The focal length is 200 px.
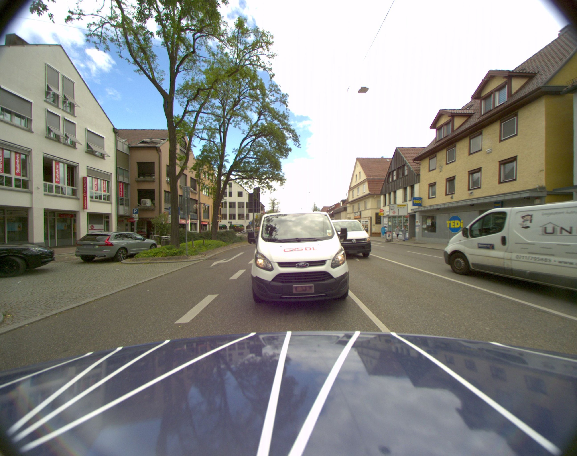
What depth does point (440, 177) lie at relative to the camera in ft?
61.1

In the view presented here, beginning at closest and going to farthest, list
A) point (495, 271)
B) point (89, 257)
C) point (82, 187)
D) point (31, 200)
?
1. point (495, 271)
2. point (89, 257)
3. point (31, 200)
4. point (82, 187)

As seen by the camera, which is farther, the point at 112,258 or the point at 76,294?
the point at 112,258

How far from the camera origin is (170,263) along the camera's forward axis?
33.5 feet

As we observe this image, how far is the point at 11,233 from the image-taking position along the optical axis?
50.1 feet

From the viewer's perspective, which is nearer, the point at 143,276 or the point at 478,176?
the point at 143,276

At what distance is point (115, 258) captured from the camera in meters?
10.9

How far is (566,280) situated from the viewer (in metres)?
3.73

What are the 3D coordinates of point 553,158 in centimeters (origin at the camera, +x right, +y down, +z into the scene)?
(1423, -387, 1093)

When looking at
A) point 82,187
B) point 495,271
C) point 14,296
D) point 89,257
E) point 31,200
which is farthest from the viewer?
point 82,187

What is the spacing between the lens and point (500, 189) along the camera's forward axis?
13194mm

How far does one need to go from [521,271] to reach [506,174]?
1313cm

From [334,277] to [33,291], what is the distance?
9079mm

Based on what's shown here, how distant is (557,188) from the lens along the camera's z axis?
1092 cm

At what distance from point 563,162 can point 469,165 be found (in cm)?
496

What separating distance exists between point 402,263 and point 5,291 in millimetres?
13962

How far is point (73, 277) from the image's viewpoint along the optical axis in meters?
8.07

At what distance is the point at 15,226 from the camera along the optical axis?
50.1 ft

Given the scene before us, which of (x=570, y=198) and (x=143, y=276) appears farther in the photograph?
(x=570, y=198)

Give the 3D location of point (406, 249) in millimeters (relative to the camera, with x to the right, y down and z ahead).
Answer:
(8418, 1413, 14606)

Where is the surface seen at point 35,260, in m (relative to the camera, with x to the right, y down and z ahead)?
(-9.84, 1.17, 7.86)

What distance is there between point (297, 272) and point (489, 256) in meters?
5.27

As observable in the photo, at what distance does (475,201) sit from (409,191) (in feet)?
31.3
